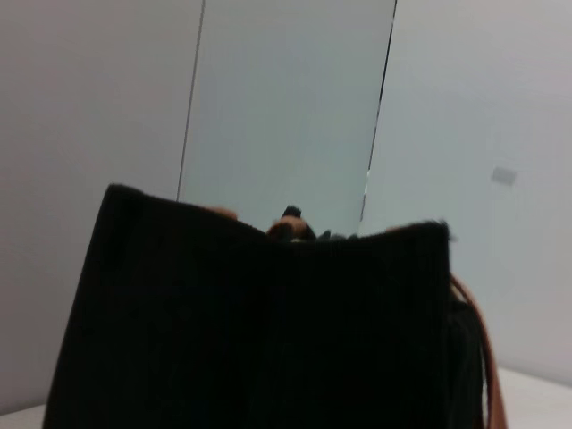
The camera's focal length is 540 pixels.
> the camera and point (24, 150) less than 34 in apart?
Yes
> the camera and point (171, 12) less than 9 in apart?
No
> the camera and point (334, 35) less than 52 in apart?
Yes
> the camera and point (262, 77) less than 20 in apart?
No
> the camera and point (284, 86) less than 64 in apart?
Yes
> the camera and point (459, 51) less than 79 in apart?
Yes
